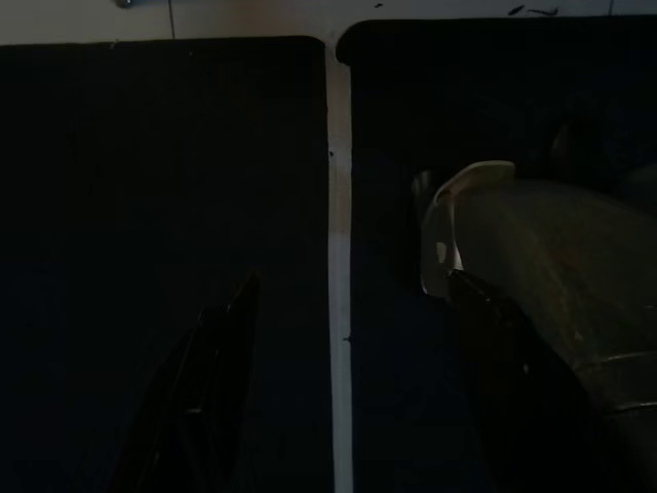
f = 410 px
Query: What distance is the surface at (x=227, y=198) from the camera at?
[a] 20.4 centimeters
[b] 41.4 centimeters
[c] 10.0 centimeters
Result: [b] 41.4 centimeters
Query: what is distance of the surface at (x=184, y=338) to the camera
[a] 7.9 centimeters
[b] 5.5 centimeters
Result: [a] 7.9 centimeters
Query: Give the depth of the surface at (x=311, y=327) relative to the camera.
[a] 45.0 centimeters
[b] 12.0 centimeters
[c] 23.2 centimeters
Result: [a] 45.0 centimeters
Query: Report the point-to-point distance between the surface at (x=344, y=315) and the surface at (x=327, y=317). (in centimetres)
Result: 1.8 centimeters
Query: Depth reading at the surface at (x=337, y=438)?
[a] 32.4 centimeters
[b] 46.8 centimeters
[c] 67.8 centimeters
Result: [b] 46.8 centimeters
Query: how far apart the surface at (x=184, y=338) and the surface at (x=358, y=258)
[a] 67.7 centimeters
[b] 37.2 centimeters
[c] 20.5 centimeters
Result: [b] 37.2 centimeters
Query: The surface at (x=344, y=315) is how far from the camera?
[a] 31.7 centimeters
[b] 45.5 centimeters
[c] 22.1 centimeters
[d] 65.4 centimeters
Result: [b] 45.5 centimeters
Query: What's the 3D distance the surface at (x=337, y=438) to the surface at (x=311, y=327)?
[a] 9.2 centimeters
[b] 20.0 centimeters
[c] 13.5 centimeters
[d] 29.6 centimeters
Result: [c] 13.5 centimeters
